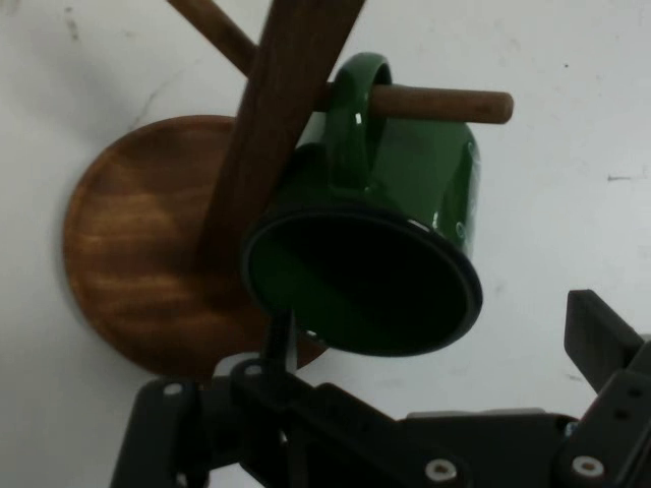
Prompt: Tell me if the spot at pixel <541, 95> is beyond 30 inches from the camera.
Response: Nope.

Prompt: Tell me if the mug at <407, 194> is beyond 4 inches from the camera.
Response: Yep.

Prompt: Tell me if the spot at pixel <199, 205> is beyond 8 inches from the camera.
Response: Yep.

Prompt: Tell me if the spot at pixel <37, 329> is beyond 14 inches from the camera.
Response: Nope.

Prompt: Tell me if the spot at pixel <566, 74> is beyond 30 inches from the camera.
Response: Nope.

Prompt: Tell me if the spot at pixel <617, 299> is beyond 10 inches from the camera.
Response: Yep.

